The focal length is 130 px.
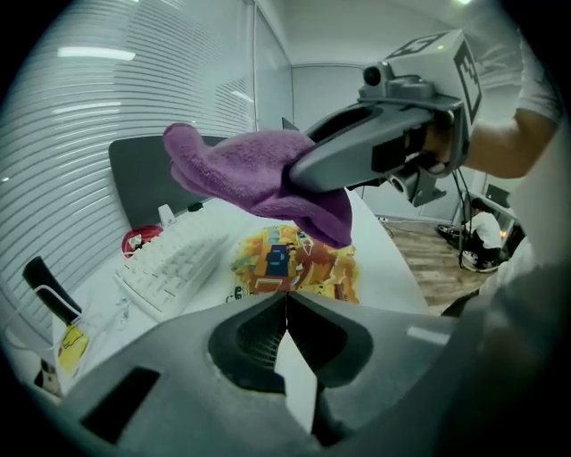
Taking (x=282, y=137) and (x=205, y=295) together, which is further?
(x=205, y=295)

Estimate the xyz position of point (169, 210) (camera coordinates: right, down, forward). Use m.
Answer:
(-0.346, -0.048, 0.327)

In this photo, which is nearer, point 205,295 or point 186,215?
point 205,295

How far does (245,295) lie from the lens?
152 mm

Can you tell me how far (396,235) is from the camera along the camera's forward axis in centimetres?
165.8

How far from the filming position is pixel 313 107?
1692 millimetres

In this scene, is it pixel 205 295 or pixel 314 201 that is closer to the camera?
pixel 314 201

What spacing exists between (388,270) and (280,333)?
0.190m

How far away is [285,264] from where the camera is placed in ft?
0.655

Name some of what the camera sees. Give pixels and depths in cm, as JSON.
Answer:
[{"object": "cloth", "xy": [259, 174], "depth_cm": 9.4}]

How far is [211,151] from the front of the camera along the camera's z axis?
82mm

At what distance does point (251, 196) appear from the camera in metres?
0.090

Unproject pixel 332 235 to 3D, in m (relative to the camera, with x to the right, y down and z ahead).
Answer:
(0.038, 0.007, 0.106)

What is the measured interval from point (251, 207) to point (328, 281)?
0.141 m

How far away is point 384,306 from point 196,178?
0.226 meters

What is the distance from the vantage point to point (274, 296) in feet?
0.272

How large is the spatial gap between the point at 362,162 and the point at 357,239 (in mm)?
200

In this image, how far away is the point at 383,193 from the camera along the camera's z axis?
1807mm
